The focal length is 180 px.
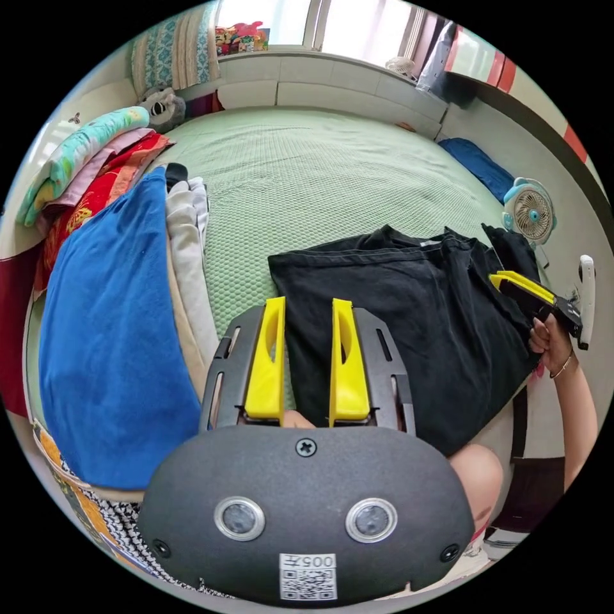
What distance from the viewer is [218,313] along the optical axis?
0.613ft

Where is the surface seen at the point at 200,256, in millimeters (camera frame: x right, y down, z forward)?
(-99, -50, 141)

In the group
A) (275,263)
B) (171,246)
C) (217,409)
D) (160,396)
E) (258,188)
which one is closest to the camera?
(217,409)

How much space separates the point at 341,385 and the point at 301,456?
0.112 feet

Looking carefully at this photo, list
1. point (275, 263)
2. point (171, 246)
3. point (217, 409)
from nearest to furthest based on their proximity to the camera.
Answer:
point (217, 409) → point (171, 246) → point (275, 263)

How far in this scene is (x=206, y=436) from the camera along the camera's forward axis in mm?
46

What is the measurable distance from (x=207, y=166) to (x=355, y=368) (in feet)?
1.68

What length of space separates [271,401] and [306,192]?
1.040ft

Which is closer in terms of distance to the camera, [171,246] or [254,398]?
[254,398]

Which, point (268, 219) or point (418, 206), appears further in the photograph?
point (418, 206)

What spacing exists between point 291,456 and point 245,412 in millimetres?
28

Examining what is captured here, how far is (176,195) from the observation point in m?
0.12

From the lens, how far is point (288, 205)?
25.4 cm

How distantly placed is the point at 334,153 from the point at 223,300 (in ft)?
1.49

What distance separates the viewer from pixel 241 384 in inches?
2.71

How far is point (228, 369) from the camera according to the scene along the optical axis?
7.3 centimetres

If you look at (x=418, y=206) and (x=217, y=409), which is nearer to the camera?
(x=217, y=409)

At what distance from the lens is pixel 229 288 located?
197 mm

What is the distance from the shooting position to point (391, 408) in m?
0.06

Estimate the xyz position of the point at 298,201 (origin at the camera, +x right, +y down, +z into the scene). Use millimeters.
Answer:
(-18, -177, 260)

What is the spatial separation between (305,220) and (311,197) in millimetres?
62

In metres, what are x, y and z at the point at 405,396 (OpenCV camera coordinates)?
(0.042, 0.037, 0.066)

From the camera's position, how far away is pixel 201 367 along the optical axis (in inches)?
4.96
